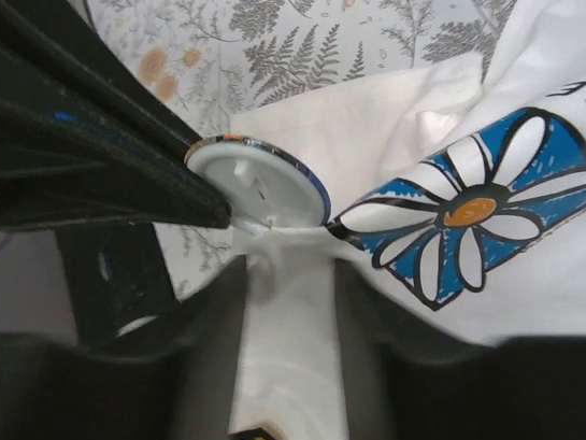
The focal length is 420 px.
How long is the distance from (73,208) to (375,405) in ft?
0.341

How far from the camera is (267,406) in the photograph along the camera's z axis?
284 mm

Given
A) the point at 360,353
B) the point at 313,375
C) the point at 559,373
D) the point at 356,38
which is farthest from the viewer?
the point at 356,38

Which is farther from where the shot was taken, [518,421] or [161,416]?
[161,416]

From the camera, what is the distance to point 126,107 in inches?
4.42

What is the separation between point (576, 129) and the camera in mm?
128

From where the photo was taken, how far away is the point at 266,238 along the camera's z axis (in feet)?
0.424

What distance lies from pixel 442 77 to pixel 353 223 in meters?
0.185

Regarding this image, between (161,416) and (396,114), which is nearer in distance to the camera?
(161,416)

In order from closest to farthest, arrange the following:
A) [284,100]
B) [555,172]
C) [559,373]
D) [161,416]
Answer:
[559,373] → [161,416] → [555,172] → [284,100]

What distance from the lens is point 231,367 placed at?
0.423 feet

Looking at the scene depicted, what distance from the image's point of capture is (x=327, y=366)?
0.264 meters

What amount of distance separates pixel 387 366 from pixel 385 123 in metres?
0.229

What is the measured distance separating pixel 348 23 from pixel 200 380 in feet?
0.976

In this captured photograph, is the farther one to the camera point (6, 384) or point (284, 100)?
point (284, 100)

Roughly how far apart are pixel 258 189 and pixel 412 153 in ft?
0.553

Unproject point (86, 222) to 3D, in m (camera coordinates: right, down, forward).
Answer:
(-0.065, 0.001, 0.132)

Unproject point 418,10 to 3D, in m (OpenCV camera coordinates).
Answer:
(0.087, -0.145, 0.287)

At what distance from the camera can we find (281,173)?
0.108 meters

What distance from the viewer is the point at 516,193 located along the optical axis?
0.133 meters

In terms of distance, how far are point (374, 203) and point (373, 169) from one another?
157 millimetres

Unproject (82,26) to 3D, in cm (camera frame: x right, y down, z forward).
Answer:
(-5.6, -5.1, 11.0)

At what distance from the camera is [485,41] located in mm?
260
